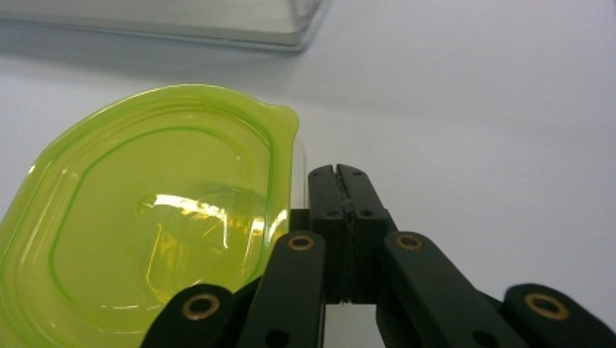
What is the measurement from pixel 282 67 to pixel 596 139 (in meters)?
0.180

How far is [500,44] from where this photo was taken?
0.638 feet

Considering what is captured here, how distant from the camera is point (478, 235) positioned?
0.464 ft

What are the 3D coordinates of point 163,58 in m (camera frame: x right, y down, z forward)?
(-0.111, -0.089, 0.242)

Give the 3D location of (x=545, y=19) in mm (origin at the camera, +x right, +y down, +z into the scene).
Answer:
(151, -98, 199)

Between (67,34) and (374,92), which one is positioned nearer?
(374,92)

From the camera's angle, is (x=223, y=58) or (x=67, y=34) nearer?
(x=223, y=58)

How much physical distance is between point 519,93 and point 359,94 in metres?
0.088

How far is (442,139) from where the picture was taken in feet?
0.552

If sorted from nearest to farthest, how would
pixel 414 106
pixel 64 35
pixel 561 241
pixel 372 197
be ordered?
pixel 372 197
pixel 561 241
pixel 414 106
pixel 64 35

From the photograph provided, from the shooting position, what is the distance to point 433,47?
202mm

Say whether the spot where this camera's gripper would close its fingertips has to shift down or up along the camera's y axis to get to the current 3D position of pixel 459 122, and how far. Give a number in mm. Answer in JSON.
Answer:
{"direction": "up", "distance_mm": 34}

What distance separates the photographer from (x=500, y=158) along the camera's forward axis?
0.517 feet

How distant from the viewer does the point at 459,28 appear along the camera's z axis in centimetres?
20.7

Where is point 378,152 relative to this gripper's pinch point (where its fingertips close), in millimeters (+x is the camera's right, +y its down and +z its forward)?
(30, -18, 58)

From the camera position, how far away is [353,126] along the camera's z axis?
0.598 ft

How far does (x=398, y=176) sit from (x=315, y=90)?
7.8 centimetres

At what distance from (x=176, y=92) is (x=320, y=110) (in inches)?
3.34

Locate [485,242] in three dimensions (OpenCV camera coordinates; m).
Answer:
(0.079, 0.031, 0.139)

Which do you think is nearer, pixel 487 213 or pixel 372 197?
pixel 372 197

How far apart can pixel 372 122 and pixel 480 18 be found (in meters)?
0.111

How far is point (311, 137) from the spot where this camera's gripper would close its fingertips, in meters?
0.077

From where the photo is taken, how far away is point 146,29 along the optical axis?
0.248 metres

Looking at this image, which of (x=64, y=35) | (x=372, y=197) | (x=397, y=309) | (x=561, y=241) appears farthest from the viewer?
(x=64, y=35)

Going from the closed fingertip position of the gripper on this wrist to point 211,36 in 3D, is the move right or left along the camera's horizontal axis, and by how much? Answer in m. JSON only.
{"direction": "left", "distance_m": 0.080}

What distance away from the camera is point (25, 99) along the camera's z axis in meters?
0.245

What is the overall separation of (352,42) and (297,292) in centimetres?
19.7
